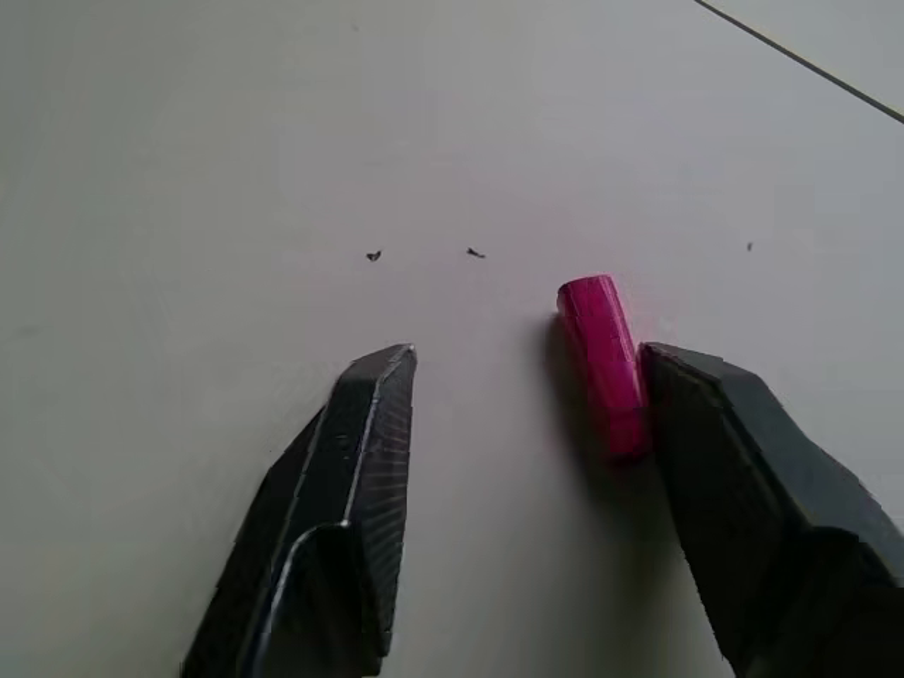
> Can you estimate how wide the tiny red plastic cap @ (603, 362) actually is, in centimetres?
1.0 cm
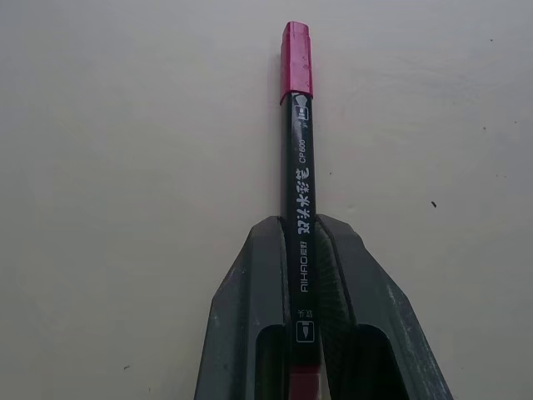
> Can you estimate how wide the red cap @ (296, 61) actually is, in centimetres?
1.1 cm
